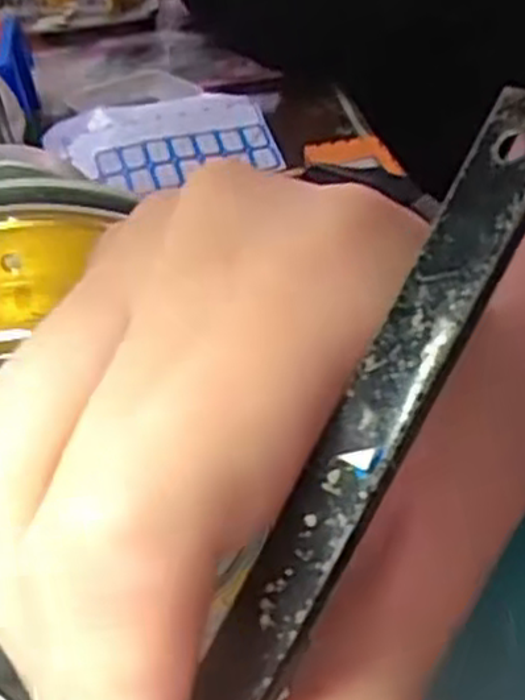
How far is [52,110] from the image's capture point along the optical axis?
850 millimetres

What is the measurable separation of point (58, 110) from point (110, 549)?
2.595 ft

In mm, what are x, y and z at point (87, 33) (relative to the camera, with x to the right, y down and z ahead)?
(-167, -302, 972)

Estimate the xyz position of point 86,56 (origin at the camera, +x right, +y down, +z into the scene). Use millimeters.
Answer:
(-167, -278, 960)

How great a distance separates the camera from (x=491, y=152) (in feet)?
0.364

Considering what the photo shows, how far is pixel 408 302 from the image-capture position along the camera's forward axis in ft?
0.363

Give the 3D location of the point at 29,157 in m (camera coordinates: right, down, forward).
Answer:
(-0.050, -0.040, 0.211)

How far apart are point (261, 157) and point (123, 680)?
2.167 feet

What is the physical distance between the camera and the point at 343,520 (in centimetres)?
10.6

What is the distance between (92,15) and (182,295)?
904 mm

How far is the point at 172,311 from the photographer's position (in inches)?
5.03

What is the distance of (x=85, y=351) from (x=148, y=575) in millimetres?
47

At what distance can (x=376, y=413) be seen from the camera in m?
0.108

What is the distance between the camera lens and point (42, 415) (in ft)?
0.423

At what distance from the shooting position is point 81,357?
13.4cm

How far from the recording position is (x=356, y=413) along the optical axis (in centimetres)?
11.0
